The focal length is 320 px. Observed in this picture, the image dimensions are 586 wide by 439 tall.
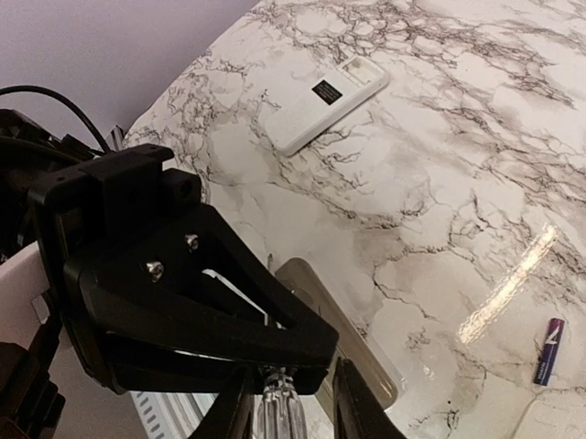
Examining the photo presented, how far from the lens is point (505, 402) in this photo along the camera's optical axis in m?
0.142

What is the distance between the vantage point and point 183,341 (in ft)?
0.279

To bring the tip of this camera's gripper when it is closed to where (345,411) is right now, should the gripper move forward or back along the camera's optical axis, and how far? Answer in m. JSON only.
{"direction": "back", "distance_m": 0.022}

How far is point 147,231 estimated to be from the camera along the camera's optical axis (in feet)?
0.349

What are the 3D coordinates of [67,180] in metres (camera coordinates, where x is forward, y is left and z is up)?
(0.082, 0.069, 0.012)

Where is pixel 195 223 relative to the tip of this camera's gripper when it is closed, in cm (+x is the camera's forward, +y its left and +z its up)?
(2.5, 3.7, 4.9)

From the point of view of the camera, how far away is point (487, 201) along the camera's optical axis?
19.9 centimetres

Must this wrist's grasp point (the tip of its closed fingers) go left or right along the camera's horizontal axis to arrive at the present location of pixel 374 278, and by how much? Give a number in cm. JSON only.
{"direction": "right", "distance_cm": 6.2}

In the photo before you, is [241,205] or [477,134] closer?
[477,134]

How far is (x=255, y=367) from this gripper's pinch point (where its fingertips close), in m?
0.012

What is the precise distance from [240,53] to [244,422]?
0.490m

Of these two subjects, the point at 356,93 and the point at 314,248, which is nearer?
the point at 314,248

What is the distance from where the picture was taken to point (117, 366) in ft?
0.314

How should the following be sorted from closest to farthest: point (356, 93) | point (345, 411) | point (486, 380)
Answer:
point (345, 411), point (486, 380), point (356, 93)

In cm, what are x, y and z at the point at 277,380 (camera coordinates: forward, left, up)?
(9.4, 0.3, -5.3)

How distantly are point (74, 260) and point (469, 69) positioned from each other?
0.328 m

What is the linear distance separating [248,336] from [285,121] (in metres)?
0.255

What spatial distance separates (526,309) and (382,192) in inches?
5.61

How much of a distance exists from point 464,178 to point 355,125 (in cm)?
11.4

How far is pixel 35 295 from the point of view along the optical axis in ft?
0.283

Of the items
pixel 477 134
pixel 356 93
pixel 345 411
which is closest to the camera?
pixel 345 411

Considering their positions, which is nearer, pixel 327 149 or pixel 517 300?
pixel 517 300

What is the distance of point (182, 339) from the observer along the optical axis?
0.085 meters

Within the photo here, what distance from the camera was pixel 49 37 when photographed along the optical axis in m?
0.395

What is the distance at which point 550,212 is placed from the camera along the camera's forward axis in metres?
0.171

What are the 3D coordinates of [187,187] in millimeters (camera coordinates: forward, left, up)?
(123, 40, 12)

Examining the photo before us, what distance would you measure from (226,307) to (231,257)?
0.028 meters
